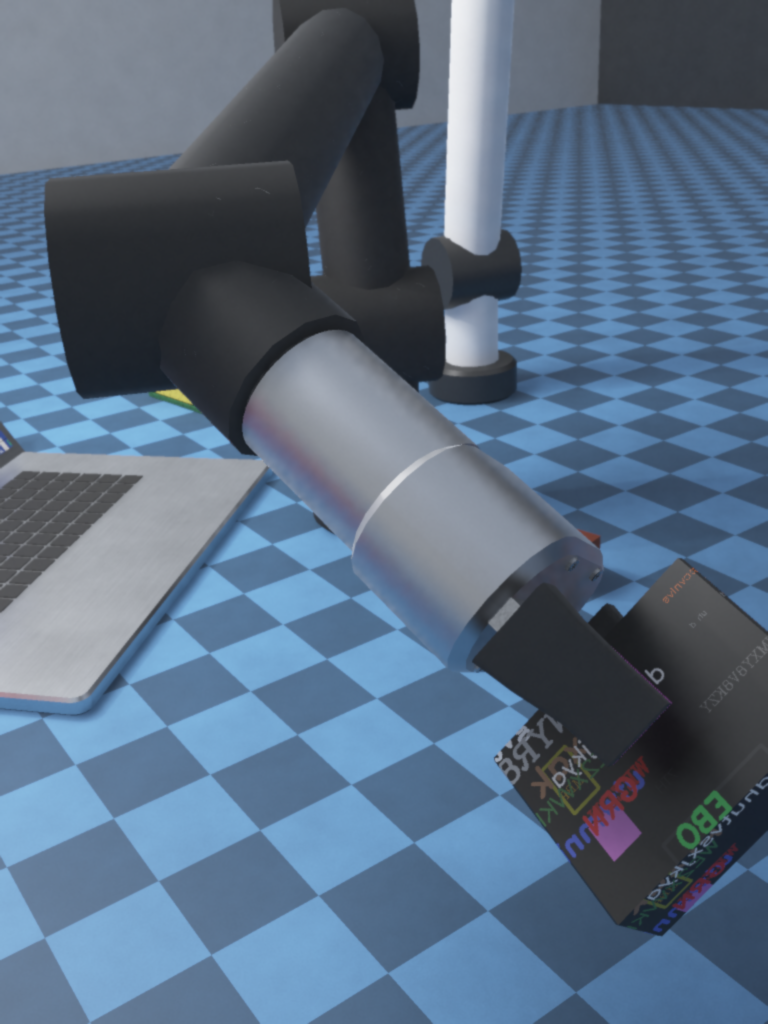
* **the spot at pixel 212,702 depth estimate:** 59.6cm
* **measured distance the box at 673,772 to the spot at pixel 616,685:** 3.3cm
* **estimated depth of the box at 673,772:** 29.2cm
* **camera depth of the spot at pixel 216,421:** 37.0cm
